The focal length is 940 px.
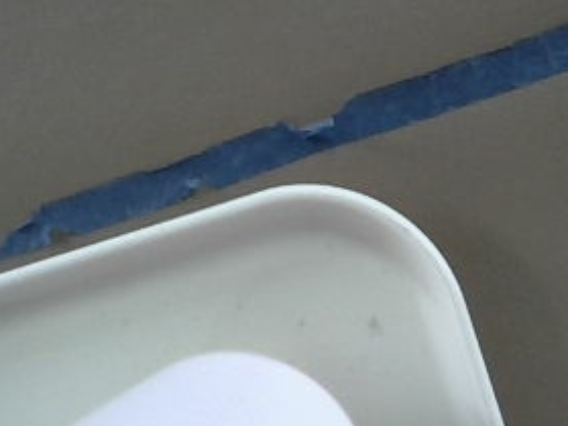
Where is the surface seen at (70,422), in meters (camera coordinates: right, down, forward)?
(-0.051, 0.049, 0.230)

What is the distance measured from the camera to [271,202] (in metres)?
0.213

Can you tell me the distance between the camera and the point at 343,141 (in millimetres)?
218

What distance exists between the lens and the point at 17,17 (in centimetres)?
22.7

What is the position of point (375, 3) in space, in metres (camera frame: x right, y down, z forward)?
(0.021, -0.048, 0.214)

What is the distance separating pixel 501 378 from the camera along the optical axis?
8.54 inches

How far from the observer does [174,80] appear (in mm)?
223

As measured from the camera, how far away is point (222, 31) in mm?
220

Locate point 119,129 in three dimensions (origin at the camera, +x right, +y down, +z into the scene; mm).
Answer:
(-40, -20, 226)

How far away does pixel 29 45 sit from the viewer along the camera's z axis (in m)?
0.227

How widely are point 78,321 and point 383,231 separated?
0.251 ft

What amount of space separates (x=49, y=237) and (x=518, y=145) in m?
0.113

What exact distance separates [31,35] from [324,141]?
0.076 metres

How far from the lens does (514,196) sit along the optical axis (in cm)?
21.3

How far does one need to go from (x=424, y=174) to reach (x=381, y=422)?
5.7cm

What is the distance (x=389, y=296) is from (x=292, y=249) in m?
0.025

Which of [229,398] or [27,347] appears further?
[27,347]

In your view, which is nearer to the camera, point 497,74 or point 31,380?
point 497,74

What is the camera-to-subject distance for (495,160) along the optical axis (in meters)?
0.213

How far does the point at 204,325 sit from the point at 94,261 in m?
0.030
